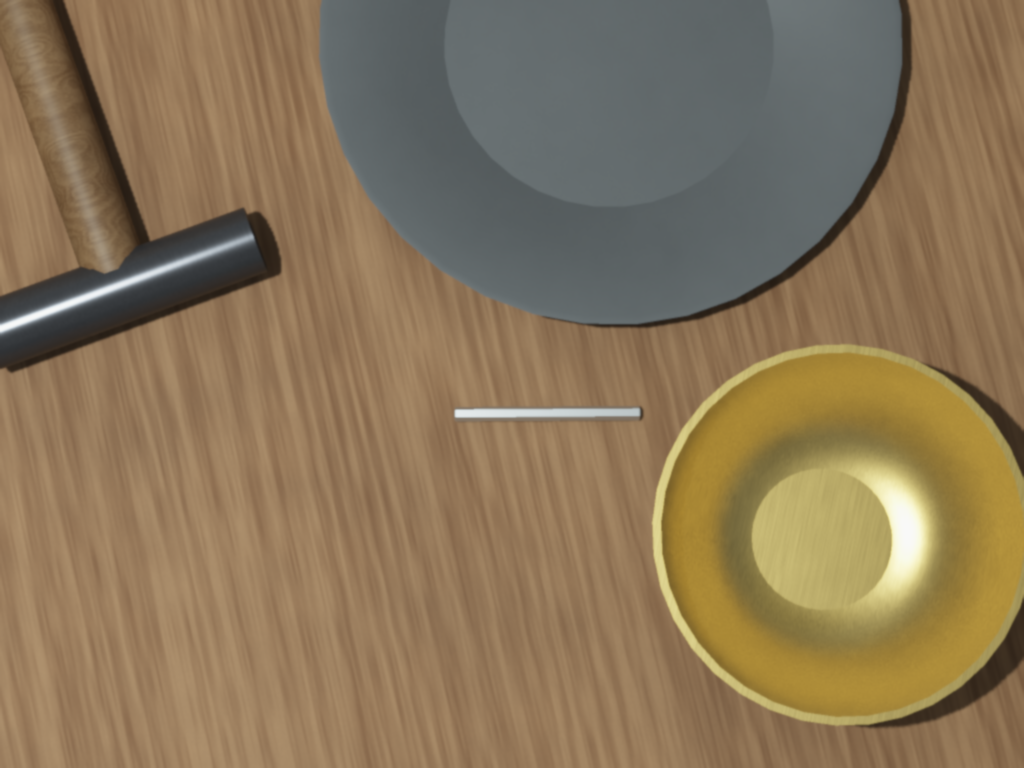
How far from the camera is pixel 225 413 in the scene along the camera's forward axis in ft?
2.701

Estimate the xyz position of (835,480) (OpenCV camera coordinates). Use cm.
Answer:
(12.5, 3.7, 81.8)

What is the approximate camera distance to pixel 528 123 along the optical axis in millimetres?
834

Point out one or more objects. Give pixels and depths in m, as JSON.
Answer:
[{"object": "bowl", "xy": [841, 534], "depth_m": 0.816}]

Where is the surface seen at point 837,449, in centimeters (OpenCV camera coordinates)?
(12.6, 2.5, 81.8)

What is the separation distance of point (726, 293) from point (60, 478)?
10.53 inches

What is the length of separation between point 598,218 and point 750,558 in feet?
0.475

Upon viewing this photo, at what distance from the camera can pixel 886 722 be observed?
0.811 meters

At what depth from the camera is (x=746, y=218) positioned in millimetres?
823

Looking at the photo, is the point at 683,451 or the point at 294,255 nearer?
the point at 683,451

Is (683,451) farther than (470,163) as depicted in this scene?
No

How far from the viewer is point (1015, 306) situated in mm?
831

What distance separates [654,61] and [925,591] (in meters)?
0.232

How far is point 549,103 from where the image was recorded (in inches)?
32.88

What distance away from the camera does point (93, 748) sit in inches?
31.80

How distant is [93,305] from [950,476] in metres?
0.332

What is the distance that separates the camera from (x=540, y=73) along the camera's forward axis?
0.836 meters
